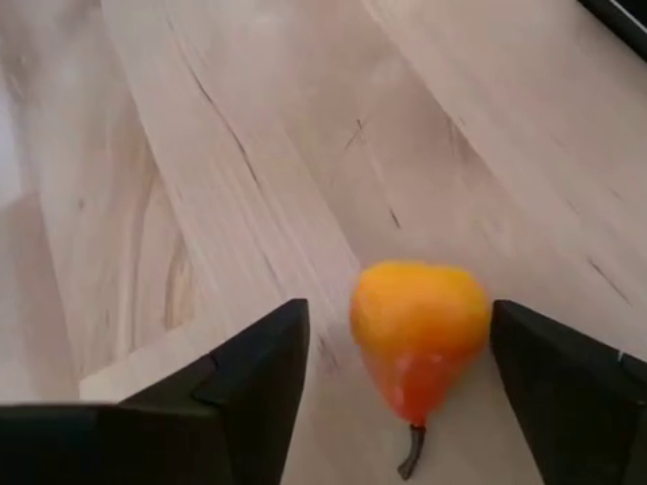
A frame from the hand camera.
Need the farther of pixel x=252, y=174 and pixel x=132, y=38 from the camera.
(A) pixel x=132, y=38
(B) pixel x=252, y=174
A
How much distance separates the camera from pixel x=500, y=66?
(A) 7.1 centimeters
(B) 25.4 centimeters
(C) 13.5 centimeters
(D) 3.8 centimeters
C
Between pixel x=270, y=338 and pixel x=50, y=70, which is nearer the lens?
(A) pixel x=270, y=338
(B) pixel x=50, y=70
A
Where along the depth axis is pixel x=360, y=200, counting from the camera?
(A) 35.7 centimeters
(B) 21.7 centimeters
(C) 13.2 centimeters
(D) 58.7 centimeters
C
Find the distance between pixel x=593, y=54 and the camera.
(A) 12.7 centimeters
(B) 8.7 centimeters
A
Determine the distance from pixel x=50, y=70 to pixel x=360, y=200.
(A) 33.2 centimeters
(B) 155.2 centimeters
(C) 15.4 centimeters
(D) 71.8 centimeters
C
I'm wondering how far pixel x=252, y=174 is from pixel x=132, y=38.
(A) 4.7 centimeters
(B) 18.4 centimeters
(C) 36.3 centimeters
(D) 9.3 centimeters
D
